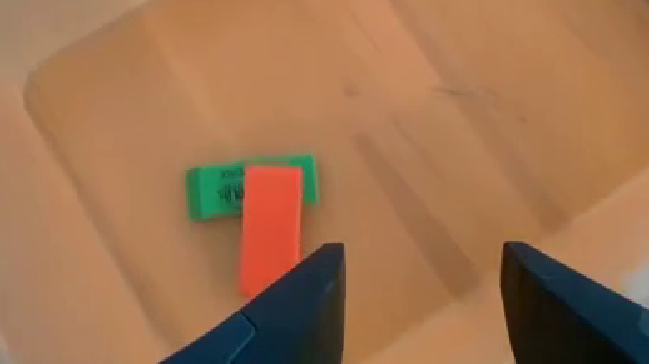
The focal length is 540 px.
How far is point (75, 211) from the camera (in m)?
0.205
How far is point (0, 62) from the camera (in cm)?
21.1
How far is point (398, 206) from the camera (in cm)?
21.1
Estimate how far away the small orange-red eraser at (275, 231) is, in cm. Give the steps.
Actual size ≈ 2.0 cm
Edges: (241, 230), (298, 233)
Size in pixels = √((298 - 241)² + (233 - 230)²) = 57 px
Depth = focal length · actual size / size in pixels = 540 · 2.0 / 57 = 18.9 cm
